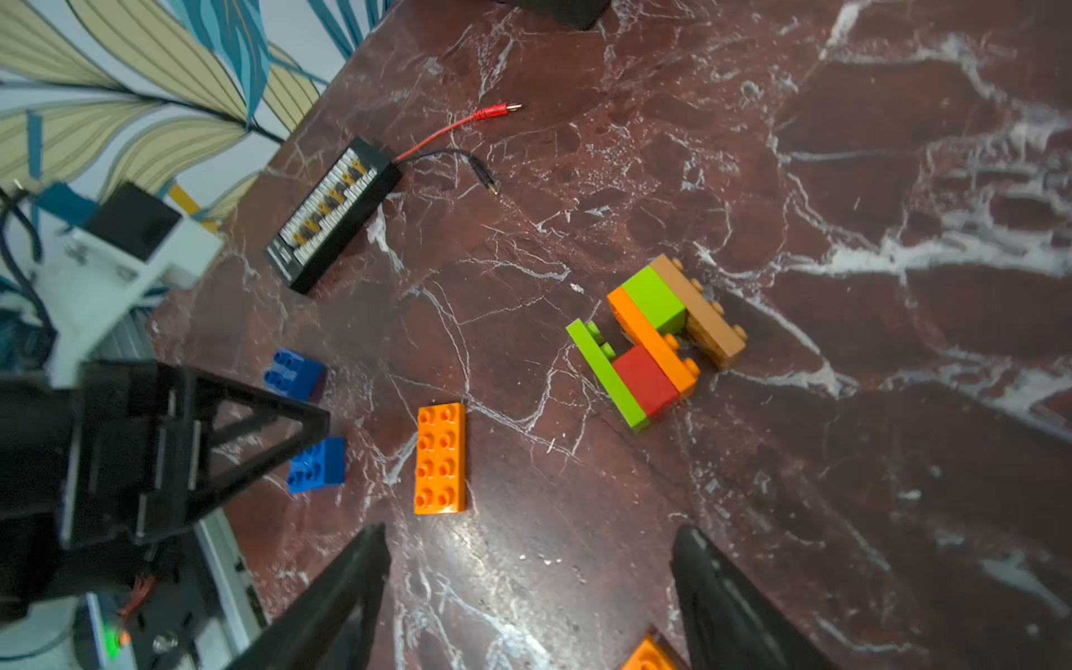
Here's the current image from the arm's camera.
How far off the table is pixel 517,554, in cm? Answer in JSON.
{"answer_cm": 0}

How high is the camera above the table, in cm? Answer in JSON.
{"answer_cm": 23}

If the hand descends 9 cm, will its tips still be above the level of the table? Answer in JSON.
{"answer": true}

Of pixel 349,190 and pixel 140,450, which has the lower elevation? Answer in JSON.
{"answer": "pixel 349,190"}

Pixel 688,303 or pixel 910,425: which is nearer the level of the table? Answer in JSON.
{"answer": "pixel 910,425"}

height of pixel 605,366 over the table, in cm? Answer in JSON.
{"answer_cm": 3}

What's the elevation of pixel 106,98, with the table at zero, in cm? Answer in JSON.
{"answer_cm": 11}

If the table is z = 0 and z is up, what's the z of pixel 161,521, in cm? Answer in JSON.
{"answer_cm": 12}

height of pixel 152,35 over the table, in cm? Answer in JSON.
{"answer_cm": 11}

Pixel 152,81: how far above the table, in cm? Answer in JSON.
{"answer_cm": 9}

